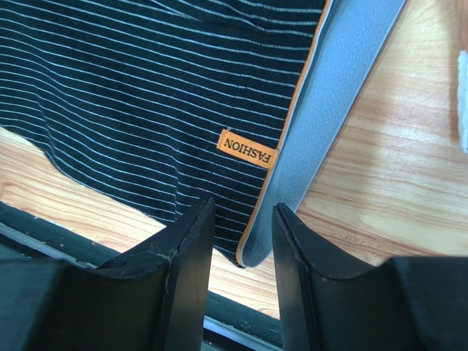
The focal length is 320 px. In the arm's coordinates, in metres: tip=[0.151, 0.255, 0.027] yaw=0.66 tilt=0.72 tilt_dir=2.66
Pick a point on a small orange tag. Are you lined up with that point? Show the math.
Small orange tag: pixel (235, 145)
Spot straight below the gripper: (248, 204)
Error right in the image ~ -0.006 m
Error up in the image ~ 0.030 m
Image right, in the arm's axes = (cos(yaw), sin(yaw)) = (cos(0.66), sin(0.66)) = (0.790, 0.613)
Image up, in the arm's axes = (-sin(yaw), cos(yaw)) = (-0.613, 0.790)
Move = error right * image right + error up * image up = -0.006 * (0.790, 0.613) + 0.030 * (-0.613, 0.790) = (-0.023, 0.020) m
Goal = tip + move = (0.151, 0.255) + (-0.023, 0.020) = (0.128, 0.275) m
Distance to move = sqrt((-0.023)**2 + 0.020**2) = 0.030 m
Lined up (within 0.02 m)? 0.030 >= 0.02, so no
